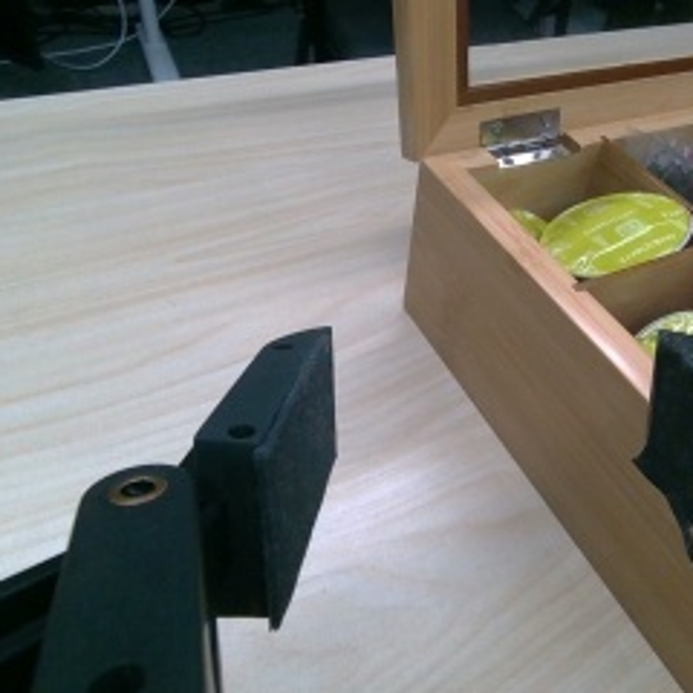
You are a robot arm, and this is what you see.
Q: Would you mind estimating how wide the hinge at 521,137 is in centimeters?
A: 1.9 centimeters
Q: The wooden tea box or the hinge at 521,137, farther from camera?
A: The hinge
